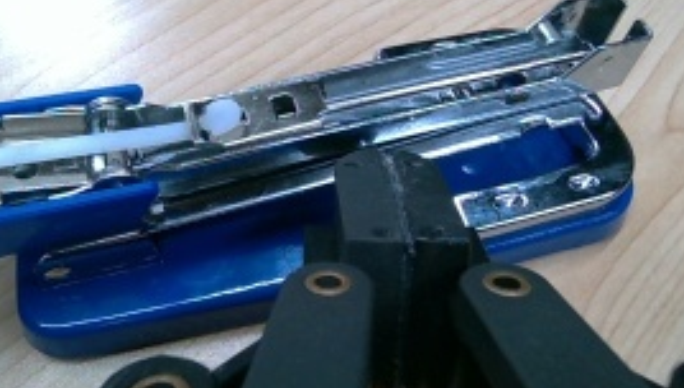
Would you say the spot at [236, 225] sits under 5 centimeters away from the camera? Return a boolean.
False
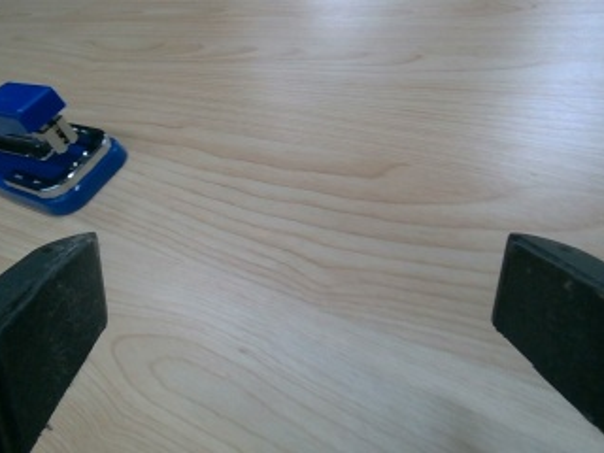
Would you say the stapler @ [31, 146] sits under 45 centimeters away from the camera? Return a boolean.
True
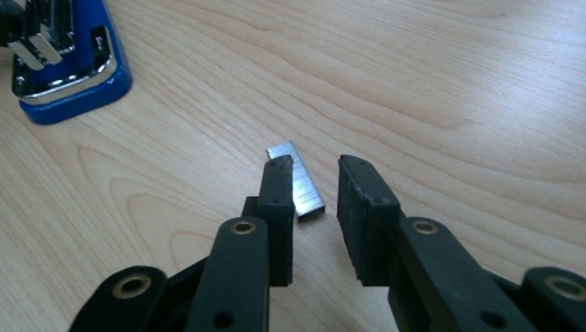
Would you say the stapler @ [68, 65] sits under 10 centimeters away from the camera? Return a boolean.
False
